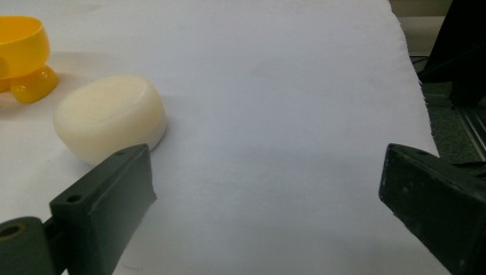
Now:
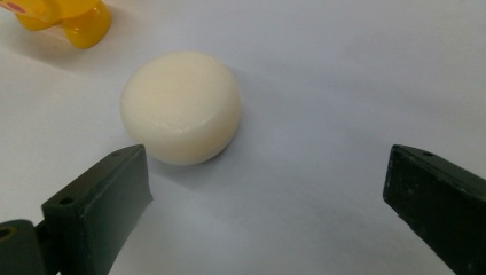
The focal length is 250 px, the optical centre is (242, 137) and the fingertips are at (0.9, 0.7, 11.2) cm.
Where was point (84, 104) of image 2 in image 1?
[22, 142]
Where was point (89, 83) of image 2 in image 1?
[31, 126]
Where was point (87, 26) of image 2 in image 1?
[34, 85]
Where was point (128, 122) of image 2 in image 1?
[62, 130]
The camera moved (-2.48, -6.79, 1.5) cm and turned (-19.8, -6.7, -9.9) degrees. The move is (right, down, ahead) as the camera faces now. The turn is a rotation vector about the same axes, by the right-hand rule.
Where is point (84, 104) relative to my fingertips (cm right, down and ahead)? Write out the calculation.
In image 1: (22, 142)
Lens distortion: small
With the camera's turn undone = (22, 142) rotated by (19.8, 6.7, 9.9) degrees = (65, 20)
Shift in y = 20 - 104 = -84 px
Pixels from centre = 20 - 137 = -117 px
Depth = (focal length * move down - pixels from centre * move ahead) / shift = (250 * (-6.79) - (-117) * 1.5) / (-84) = (-1697.5 - (-175.5)) / (-84) = -1522 / (-84) = 18.1 cm
Right of the camera: about -11.6 cm
Down from the camera: about -2.4 cm
Offset = (right, down, depth) - fingertips = (-11.6, -2.4, 18.1) - (0.9, 0.7, 11.2) = (-12.5, -3.1, 6.9) cm
Between the fingers? no
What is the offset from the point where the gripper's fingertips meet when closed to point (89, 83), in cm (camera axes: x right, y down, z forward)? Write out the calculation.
In image 1: (31, 126)
Lens distortion: small
With the camera's turn undone = (31, 126) rotated by (19.8, 6.7, 9.9) degrees = (71, 4)
Shift in y = 4 - 83 = -79 px
Pixels from centre = 4 - 137 = -133 px
Depth = (focal length * move down - pixels from centre * move ahead) / shift = (250 * (-6.79) - (-133) * 1.5) / (-79) = (-1697.5 - (-199.5)) / (-79) = -1498 / (-79) = 19.0 cm
Right of the camera = (x - centre x) * depth / focal length = (89 - 242) * 19.0 / 250 = -11.6 cm
Down from the camera = (y - centre y) * depth / focal length = (83 - 137) * 19.0 / 250 = -4.1 cm
Offset = (right, down, depth) - fingertips = (-11.6, -4.1, 19.0) - (0.9, 0.7, 11.2) = (-12.5, -4.8, 7.8) cm
Between the fingers? no
